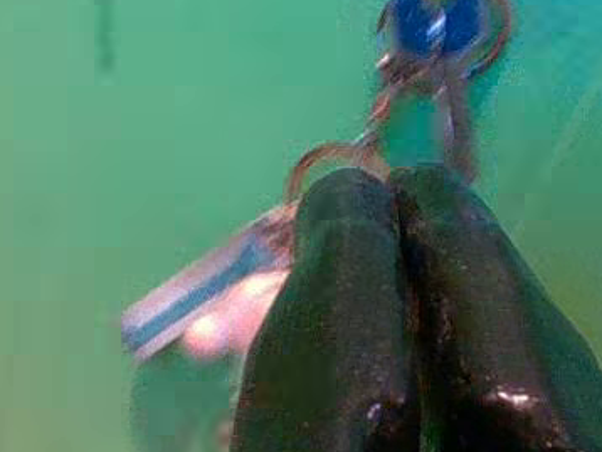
How far is the pale tag at pixel x=204, y=291 from where the picture was taken? -> 186 millimetres
need distance pixel x=192, y=269 to the pale tag at pixel x=204, y=291 -> 7 millimetres
which of pixel x=192, y=269 and pixel x=513, y=276 does the camera see from farther away -> pixel x=192, y=269
Find the depth of pixel x=207, y=420. -> 200 millimetres
distance from pixel x=562, y=180 to pixel x=560, y=54? -> 26 millimetres
